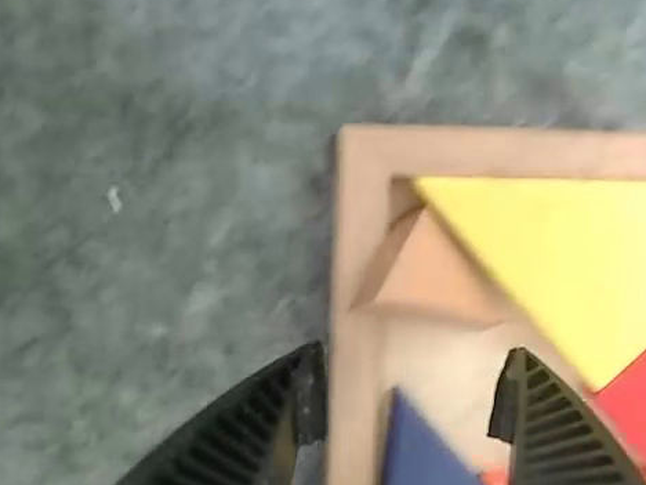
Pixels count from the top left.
How far is pixel [498, 163] from me, looking through this camera? -> Maybe 0.128 meters.
Could you work out the distance between pixel [624, 156] and pixel [498, 163]? -> Looks like 0.028 meters.
Find the distance between pixel [80, 246] and the camera. -> Maybe 0.133 meters.
